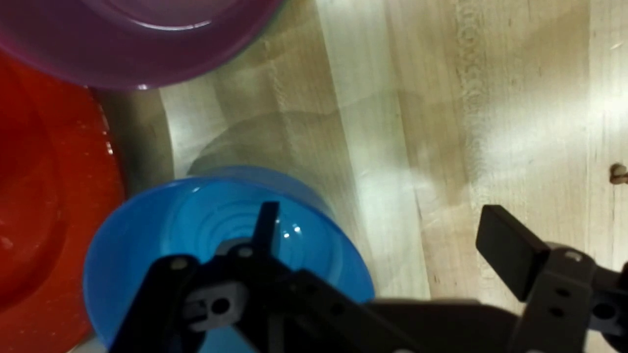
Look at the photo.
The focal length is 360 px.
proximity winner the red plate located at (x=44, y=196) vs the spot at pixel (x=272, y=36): the spot at pixel (x=272, y=36)
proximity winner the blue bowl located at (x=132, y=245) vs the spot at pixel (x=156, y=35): the spot at pixel (x=156, y=35)
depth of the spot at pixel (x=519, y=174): 17.2 centimetres
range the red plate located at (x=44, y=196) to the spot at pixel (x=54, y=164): 2.1 centimetres
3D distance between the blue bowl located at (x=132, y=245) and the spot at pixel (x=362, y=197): 11.2 centimetres
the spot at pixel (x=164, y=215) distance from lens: 18.1 centimetres
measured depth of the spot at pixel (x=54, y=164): 17.9 centimetres
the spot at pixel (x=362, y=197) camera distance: 18.1 centimetres
